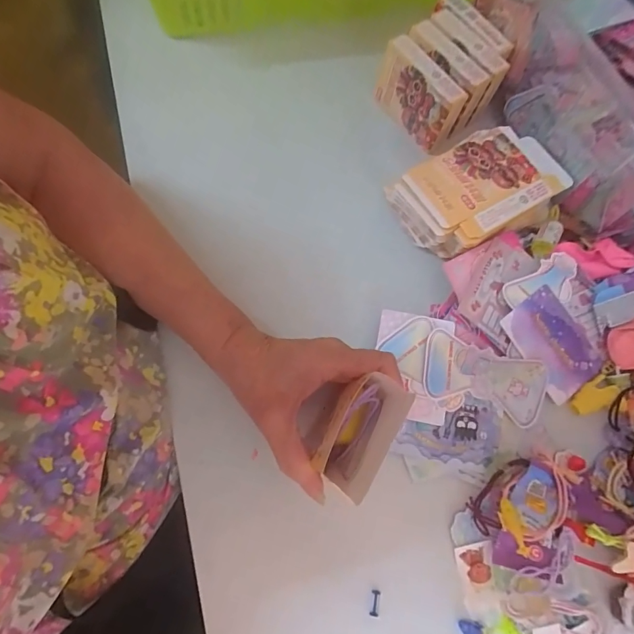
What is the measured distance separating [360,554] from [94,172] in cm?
33.8

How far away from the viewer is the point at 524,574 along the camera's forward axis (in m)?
0.293

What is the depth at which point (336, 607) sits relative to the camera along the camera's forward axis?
0.287 metres

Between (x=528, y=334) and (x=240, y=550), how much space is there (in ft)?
0.938

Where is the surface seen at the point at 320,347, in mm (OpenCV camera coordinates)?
(2, 21, 275)

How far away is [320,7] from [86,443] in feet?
1.445

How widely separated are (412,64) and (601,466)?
376 millimetres

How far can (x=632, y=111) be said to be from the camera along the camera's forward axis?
438 mm

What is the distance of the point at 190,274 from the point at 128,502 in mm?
168

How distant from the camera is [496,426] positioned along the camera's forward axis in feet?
1.077

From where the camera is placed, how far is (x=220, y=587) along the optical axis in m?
0.289

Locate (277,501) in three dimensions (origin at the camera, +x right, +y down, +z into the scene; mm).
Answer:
(-30, 140, 311)

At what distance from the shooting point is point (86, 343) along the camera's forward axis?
0.265 m

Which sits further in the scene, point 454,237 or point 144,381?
point 454,237

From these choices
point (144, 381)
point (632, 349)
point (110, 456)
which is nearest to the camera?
point (110, 456)

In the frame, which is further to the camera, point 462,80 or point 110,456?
point 462,80

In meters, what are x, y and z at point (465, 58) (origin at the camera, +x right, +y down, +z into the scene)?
(0.132, -0.230, 0.364)

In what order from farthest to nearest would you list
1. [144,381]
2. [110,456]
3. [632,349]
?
[632,349], [144,381], [110,456]

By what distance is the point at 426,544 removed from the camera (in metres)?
0.304

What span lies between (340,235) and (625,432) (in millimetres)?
322

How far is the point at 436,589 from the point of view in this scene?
0.296 metres

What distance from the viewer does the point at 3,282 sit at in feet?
0.649
